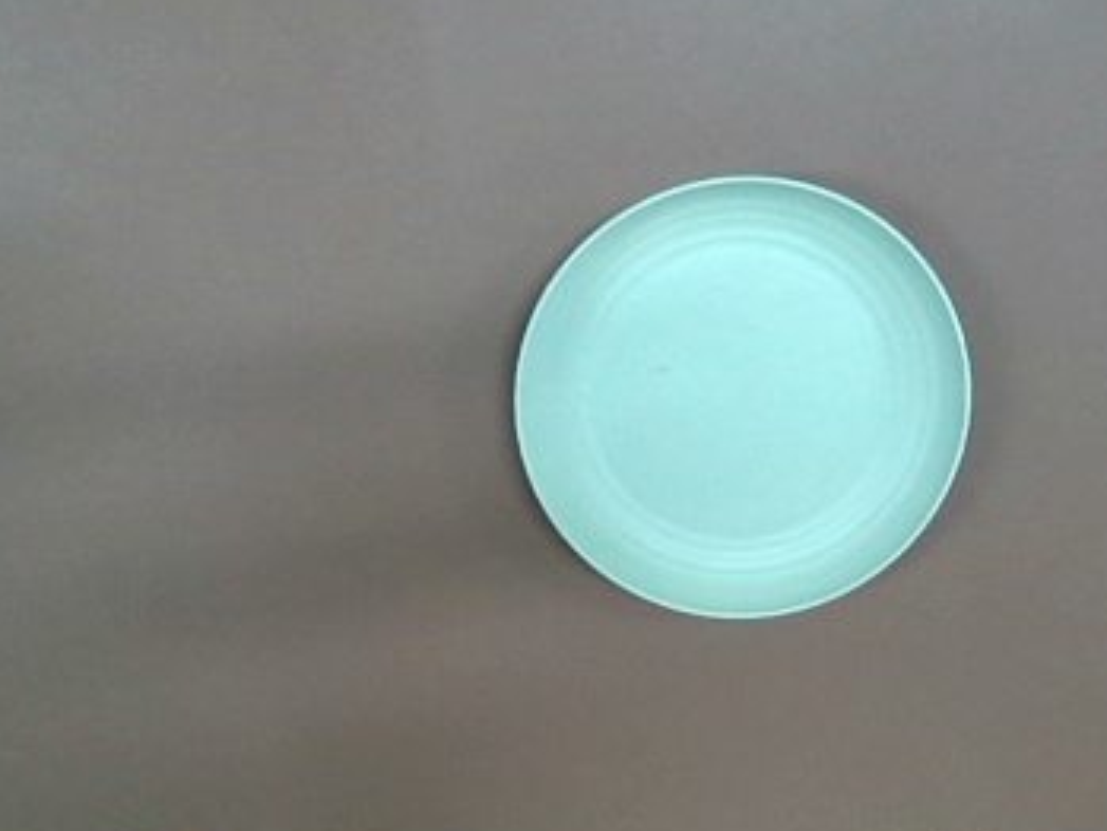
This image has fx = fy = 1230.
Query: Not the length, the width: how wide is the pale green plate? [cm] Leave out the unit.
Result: 23
